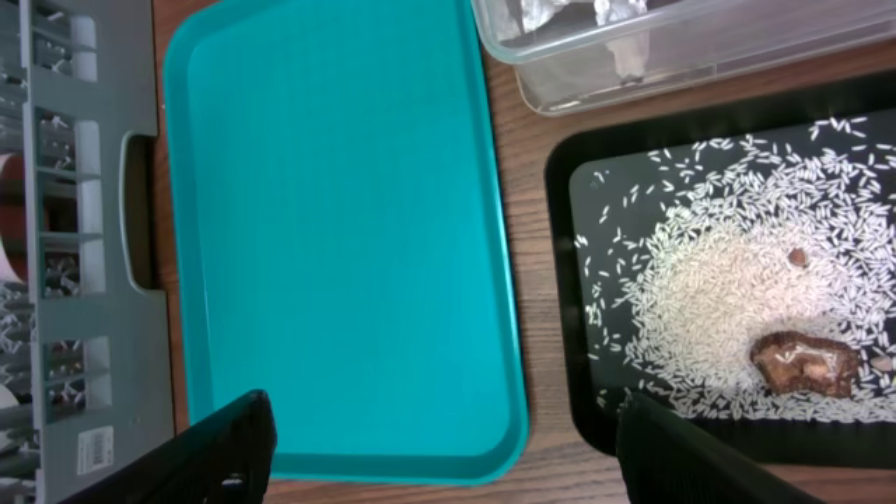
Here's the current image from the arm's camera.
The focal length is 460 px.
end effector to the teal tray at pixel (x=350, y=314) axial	234 millimetres
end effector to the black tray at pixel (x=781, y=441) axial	115 millimetres
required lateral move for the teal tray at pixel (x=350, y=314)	left
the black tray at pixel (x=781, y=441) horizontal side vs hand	right
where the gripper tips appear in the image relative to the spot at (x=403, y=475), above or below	above
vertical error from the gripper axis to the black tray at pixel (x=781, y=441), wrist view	132 millimetres down
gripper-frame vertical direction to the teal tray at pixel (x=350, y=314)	down
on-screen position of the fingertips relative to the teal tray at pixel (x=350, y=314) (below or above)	below
